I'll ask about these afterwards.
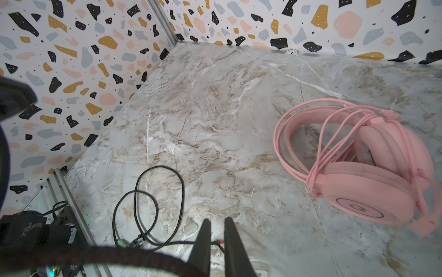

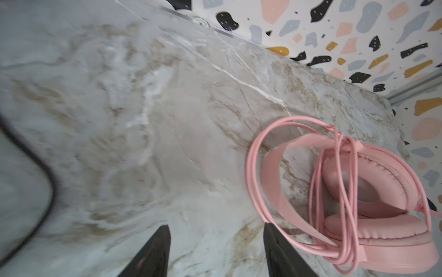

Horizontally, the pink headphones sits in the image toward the right.
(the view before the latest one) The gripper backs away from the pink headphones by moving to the left.
